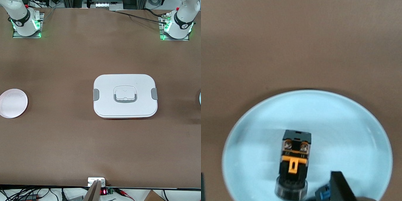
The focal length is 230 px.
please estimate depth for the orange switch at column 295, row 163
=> 9.0 in
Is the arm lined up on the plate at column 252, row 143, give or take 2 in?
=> yes
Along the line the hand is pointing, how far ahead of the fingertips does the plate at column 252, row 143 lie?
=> 4.0 in
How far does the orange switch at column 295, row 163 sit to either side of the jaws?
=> 0.9 in to the right
